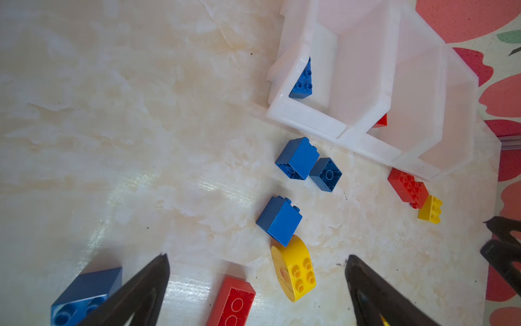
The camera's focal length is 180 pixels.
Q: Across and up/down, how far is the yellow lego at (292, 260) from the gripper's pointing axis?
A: You'd move 3.8 cm to the right and 9.5 cm down.
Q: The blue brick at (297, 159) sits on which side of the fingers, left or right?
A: Right, that's it.
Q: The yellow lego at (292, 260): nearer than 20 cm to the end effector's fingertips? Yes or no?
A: yes
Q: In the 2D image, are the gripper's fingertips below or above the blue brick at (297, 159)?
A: In the 2D image, the gripper's fingertips are below the blue brick at (297, 159).
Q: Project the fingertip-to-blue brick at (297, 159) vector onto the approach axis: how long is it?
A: About 12.9 cm along the axis.
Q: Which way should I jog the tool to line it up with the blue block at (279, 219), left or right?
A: Right for the blue block at (279, 219).
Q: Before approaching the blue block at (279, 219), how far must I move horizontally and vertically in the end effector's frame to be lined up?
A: The in-plane displacement from the gripper axis to the blue block at (279, 219) amounts to 2.5 cm to the right and 5.8 cm down.
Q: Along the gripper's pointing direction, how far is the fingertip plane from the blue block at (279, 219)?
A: Close to 9.0 cm.
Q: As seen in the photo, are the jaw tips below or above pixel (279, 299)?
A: In the photo, the jaw tips are above pixel (279, 299).
